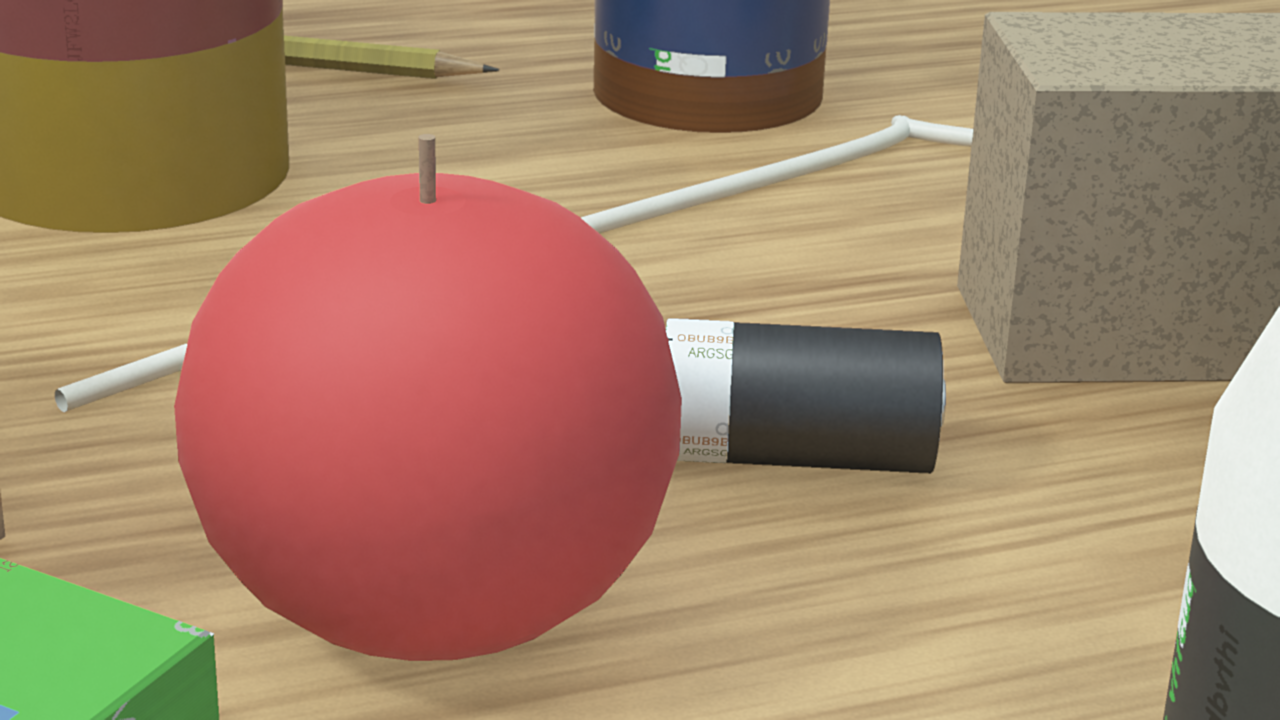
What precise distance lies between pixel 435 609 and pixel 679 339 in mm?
95

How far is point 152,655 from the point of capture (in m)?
0.295

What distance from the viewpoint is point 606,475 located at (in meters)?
0.328

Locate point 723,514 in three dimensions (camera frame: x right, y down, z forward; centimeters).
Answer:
(1.5, 2.7, 40.1)

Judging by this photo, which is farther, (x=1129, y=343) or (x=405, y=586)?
(x=1129, y=343)

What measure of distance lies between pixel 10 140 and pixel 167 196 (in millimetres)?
36

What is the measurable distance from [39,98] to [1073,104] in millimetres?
221

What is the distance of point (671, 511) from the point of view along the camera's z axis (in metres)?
0.401

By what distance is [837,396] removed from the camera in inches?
15.78

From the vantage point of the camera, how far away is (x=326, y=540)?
322 millimetres

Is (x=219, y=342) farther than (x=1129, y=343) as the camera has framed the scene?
No

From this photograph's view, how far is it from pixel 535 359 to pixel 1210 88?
167mm

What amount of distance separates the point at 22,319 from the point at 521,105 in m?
0.164

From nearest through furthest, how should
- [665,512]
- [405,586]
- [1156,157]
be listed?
[405,586] → [665,512] → [1156,157]

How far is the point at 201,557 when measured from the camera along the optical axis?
383mm

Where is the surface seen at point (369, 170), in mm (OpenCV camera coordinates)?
(-65, -45, 540)

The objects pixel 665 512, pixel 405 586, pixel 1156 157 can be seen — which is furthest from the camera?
pixel 1156 157

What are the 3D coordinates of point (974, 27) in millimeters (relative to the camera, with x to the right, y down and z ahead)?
(96, -96, 650)

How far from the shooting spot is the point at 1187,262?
1.442ft

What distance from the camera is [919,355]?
0.404 m

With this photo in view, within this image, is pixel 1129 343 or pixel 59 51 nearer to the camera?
pixel 1129 343

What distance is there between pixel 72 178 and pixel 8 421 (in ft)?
0.293

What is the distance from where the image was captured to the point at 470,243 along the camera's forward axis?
1.079ft
